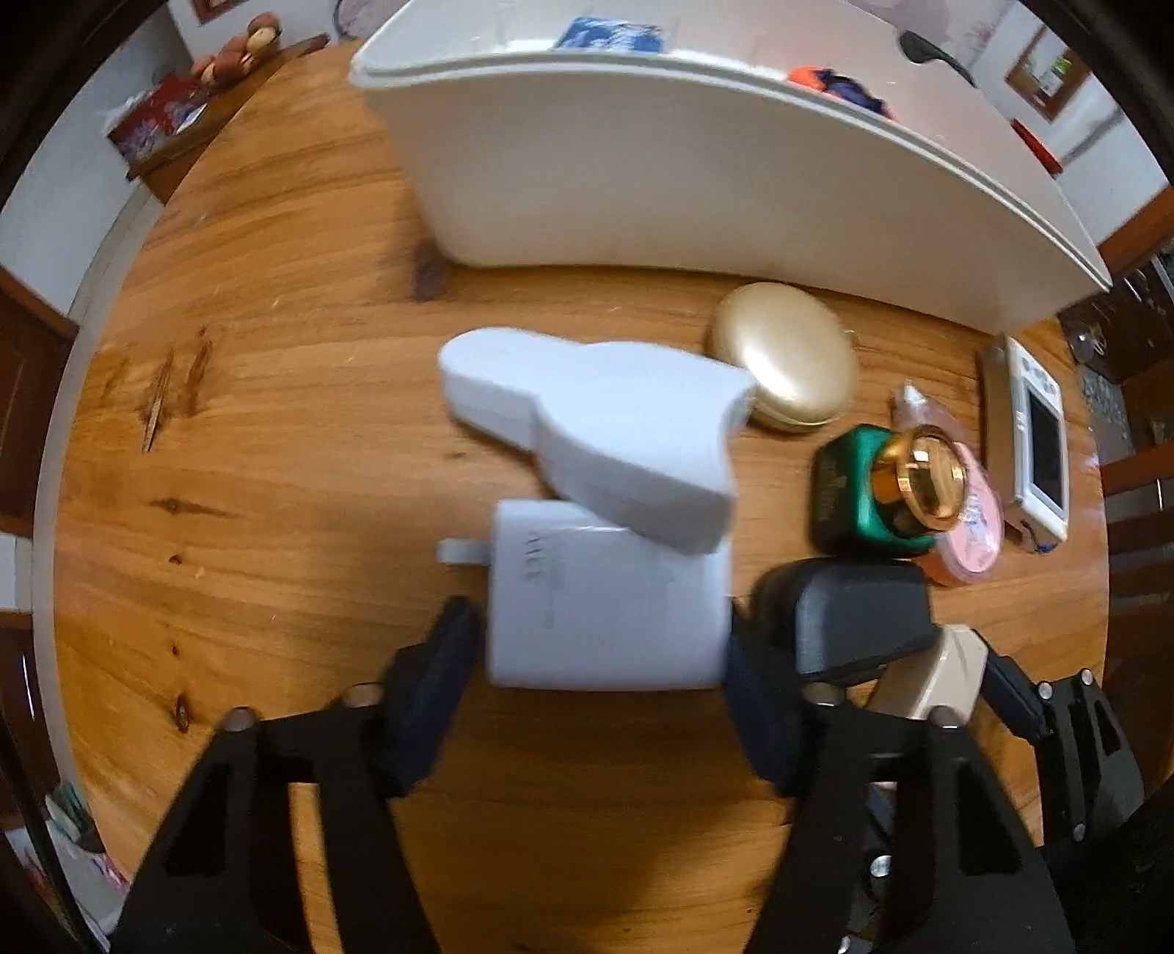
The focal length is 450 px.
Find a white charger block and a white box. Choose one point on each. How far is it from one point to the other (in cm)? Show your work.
White charger block: pixel (606, 597), depth ≈ 9.7 cm
White box: pixel (608, 433), depth ≈ 9.2 cm
Gap across the image ≈ 3.5 cm
Depth gap = 9.7 - 9.2 = 0.5 cm
Straight-line distance = sqrt(gap across the image^2 + depth gap^2) = sqrt(3.5^2 + 0.5^2) = 3.5 cm
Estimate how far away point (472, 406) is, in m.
0.112
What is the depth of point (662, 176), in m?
0.096
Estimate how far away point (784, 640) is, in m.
0.106
